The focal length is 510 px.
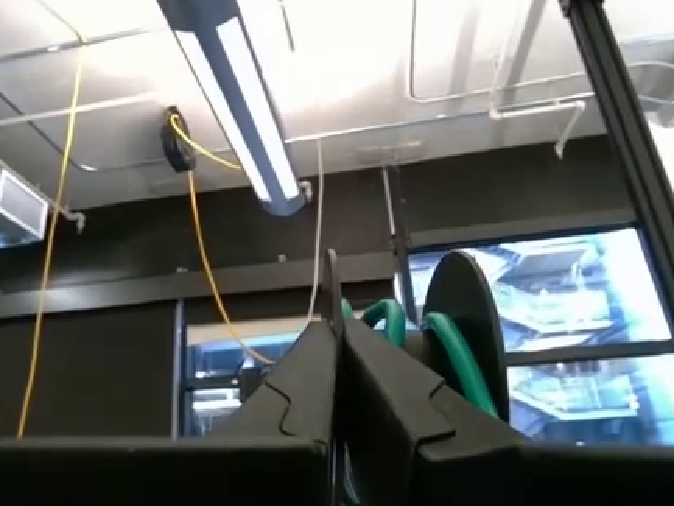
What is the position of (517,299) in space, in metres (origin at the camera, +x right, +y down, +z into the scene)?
(1.184, 0.311, 3.483)

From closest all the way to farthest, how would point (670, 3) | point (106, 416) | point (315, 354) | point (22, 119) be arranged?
point (315, 354), point (670, 3), point (22, 119), point (106, 416)

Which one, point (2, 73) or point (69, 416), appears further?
point (69, 416)

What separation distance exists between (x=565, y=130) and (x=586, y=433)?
6.352ft

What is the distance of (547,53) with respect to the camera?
110.84 inches

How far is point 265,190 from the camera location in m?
2.325

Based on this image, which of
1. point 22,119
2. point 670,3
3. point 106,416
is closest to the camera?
point 670,3

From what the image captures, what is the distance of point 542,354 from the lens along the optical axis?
11.158ft

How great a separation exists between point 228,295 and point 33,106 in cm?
169.3

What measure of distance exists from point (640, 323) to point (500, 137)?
1481 millimetres

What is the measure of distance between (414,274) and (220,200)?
4.933 ft

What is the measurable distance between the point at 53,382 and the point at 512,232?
3.328 metres

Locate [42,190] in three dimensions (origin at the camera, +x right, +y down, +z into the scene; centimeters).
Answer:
(-216.2, -46.0, 347.8)

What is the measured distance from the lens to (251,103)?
5.891 ft

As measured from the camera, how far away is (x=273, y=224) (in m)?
3.603

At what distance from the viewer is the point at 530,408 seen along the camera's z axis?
338.0 centimetres

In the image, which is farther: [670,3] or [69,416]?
[69,416]

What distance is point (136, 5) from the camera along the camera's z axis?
2.238 meters

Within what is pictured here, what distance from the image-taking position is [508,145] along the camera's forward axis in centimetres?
359.7

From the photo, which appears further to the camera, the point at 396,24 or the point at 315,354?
the point at 396,24

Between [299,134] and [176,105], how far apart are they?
2.587 ft

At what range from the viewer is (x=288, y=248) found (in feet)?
11.633

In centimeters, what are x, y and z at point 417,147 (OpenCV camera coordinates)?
(53.3, -71.4, 348.6)
